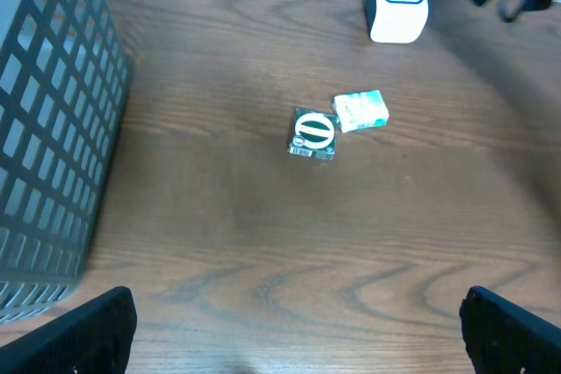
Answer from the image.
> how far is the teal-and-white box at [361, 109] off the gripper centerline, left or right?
right: 0.094 meters
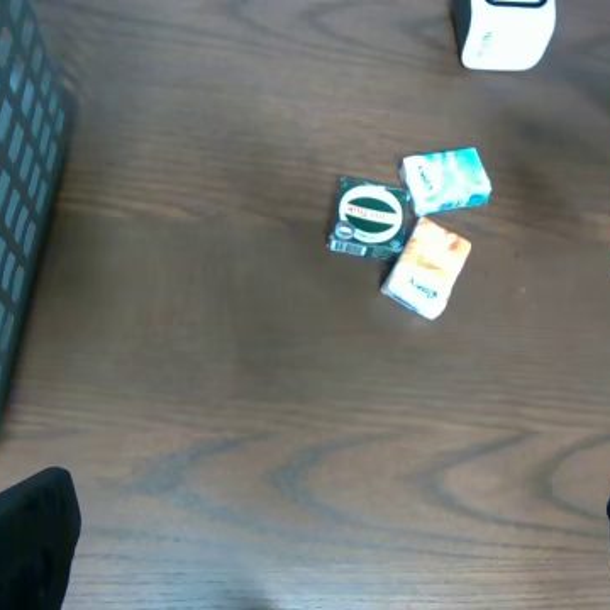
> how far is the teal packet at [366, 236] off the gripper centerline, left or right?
right: 0.022 meters
